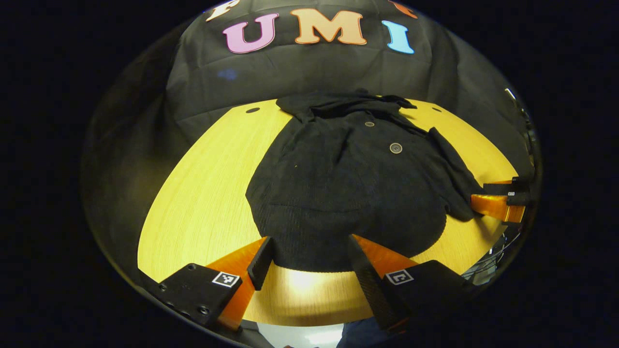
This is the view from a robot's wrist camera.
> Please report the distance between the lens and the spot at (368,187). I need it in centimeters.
The spot at (368,187) sits about 16.2 centimeters away.
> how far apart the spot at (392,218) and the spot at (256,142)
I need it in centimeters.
They're about 26.2 centimeters apart.
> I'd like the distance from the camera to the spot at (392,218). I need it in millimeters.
Looks like 131 millimeters.
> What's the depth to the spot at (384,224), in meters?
0.129 meters from the camera.
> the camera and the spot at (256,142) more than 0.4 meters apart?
nope
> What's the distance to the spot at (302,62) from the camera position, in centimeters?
51.0 centimeters, roughly.
